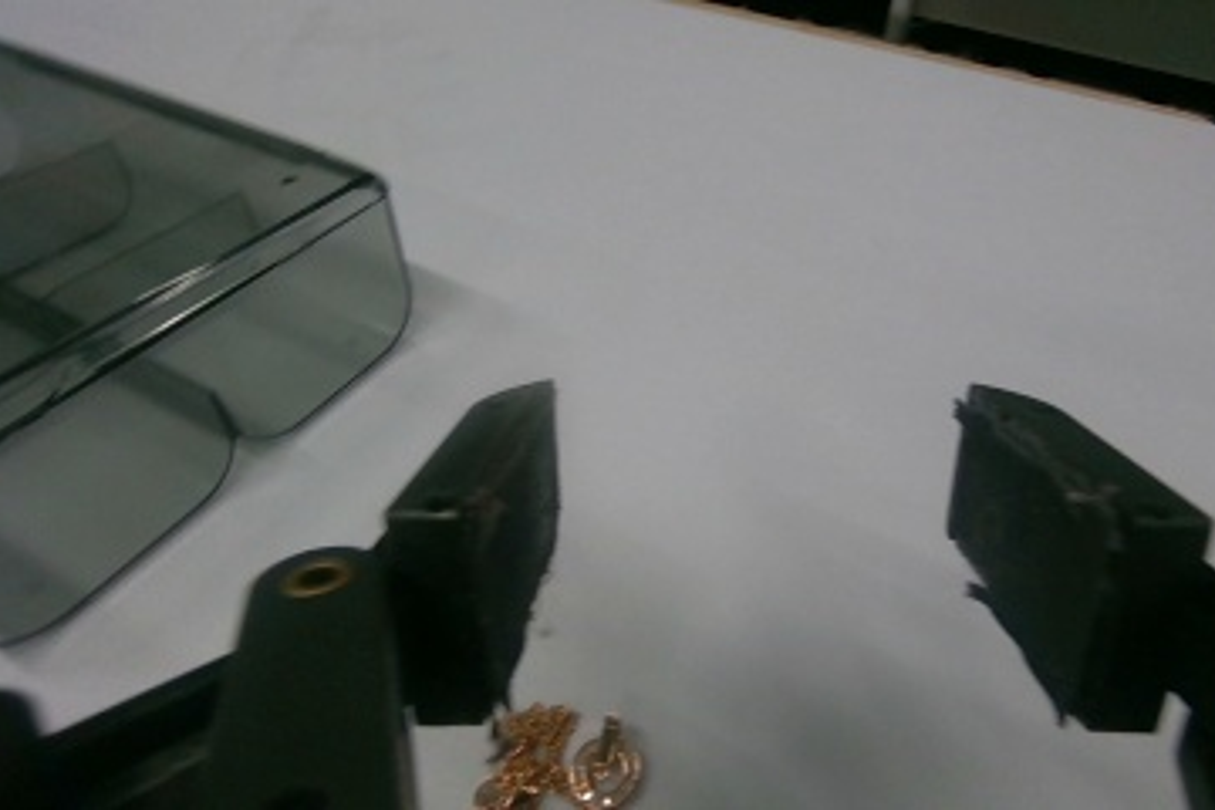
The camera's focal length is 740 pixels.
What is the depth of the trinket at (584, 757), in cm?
13.8
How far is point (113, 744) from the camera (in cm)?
5.9
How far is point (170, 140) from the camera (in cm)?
21.2
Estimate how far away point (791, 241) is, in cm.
25.9
